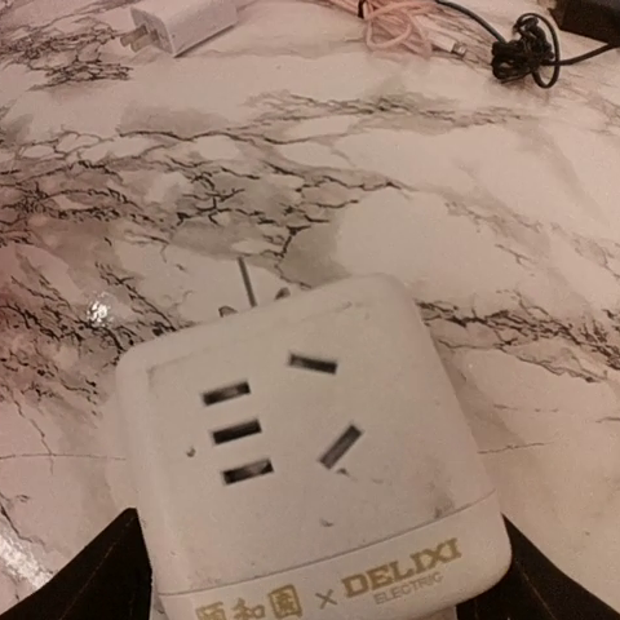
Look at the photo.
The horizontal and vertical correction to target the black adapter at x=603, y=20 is 189 millimetres right and 163 millimetres up.
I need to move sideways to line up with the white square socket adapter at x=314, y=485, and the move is 2 millimetres right.
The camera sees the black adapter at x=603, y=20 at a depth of 184 millimetres.
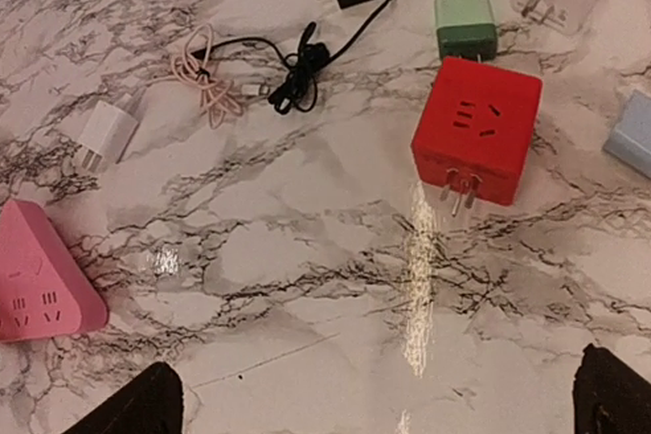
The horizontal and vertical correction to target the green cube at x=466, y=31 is 66 millimetres right and 37 millimetres up.
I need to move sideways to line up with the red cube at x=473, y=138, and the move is 53 millimetres right.
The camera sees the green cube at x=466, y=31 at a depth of 295 millimetres.
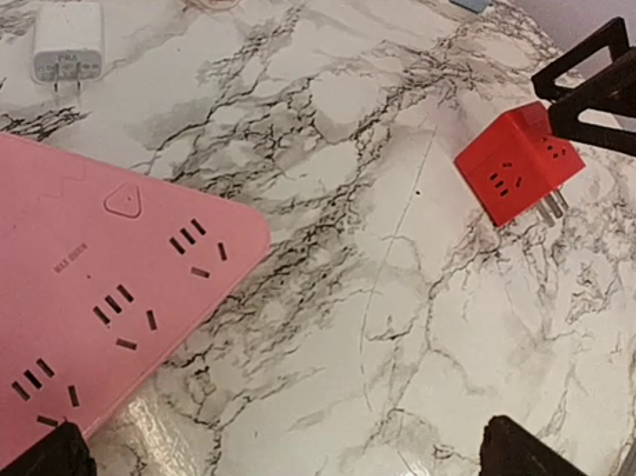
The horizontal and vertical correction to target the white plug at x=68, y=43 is 116 millimetres left and 76 millimetres up.
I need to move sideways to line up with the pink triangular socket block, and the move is 70 millimetres left.
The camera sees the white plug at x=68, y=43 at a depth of 224 millimetres.
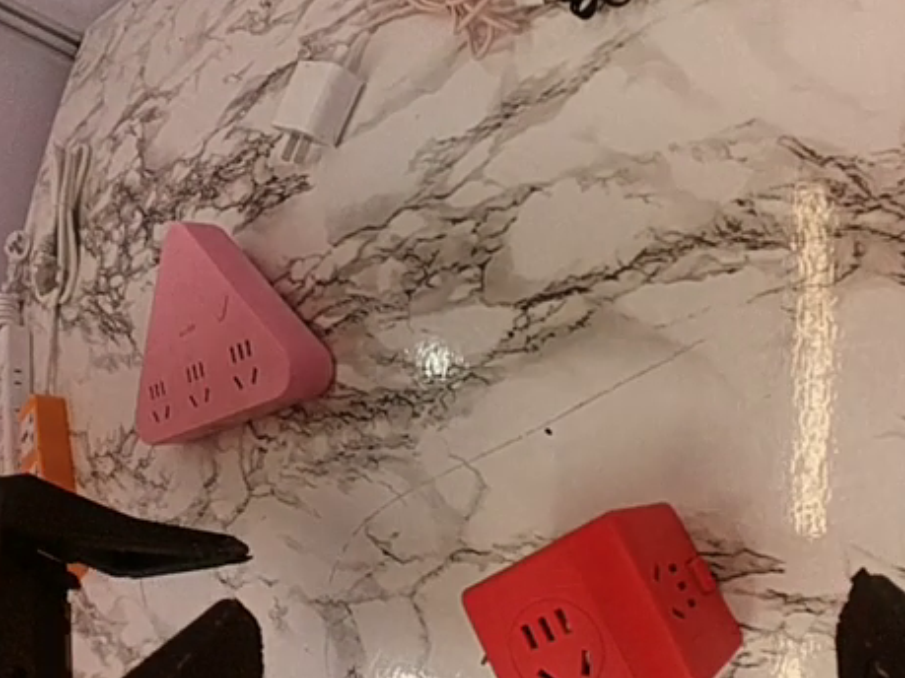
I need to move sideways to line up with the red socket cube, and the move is 21 millimetres right.
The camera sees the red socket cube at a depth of 175 millimetres.
